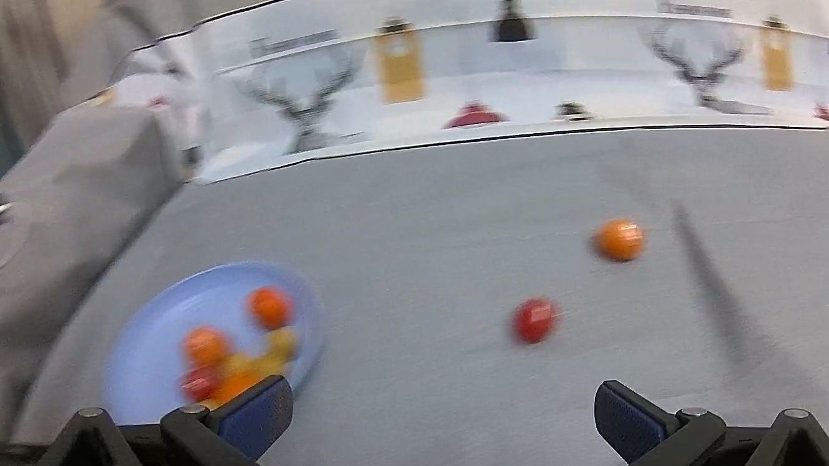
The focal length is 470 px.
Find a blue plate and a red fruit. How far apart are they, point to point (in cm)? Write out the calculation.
Blue plate: pixel (146, 365), depth ~ 33.9 cm
Red fruit: pixel (534, 320), depth ~ 32.4 cm
Offset in the image plane ~ 32.6 cm
Depth offset = 33.9 - 32.4 = 1.5 cm
Straight-line distance = sqrt(offset in the image plane**2 + depth offset**2) = sqrt(32.6**2 + 1.5**2) = 32.6 cm
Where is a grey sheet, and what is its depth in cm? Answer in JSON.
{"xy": [790, 275], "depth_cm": 33.4}
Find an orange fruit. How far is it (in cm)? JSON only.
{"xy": [620, 239], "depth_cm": 37.5}
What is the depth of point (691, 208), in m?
0.422
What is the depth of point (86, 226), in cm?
39.9
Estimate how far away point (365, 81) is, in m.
0.645
